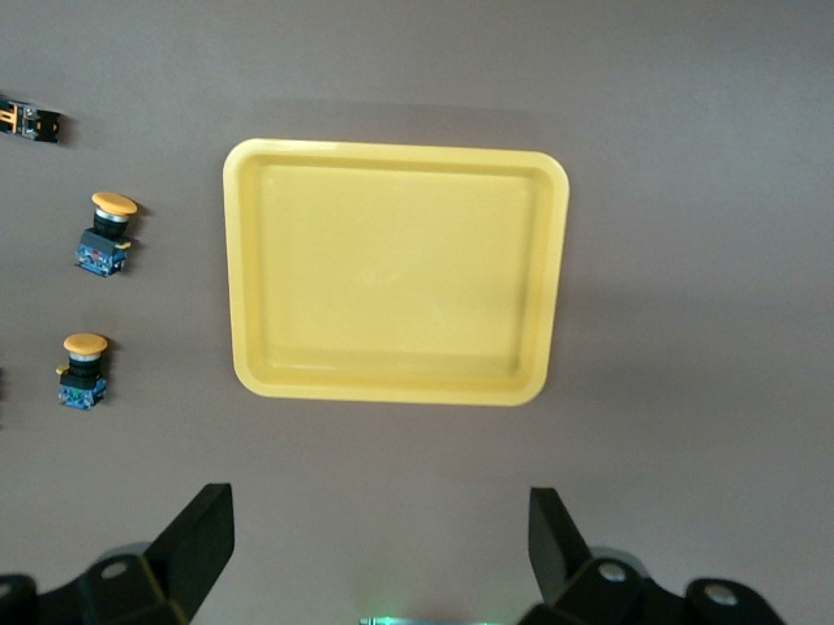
1. How far do you have to raise or lower the gripper, in its own frame, to point straight at the yellow tray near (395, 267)? Round it.
7 cm up
2. How much further along its pointing direction must the tool tip go to reach the level of the yellow tray? Round it.
38 cm
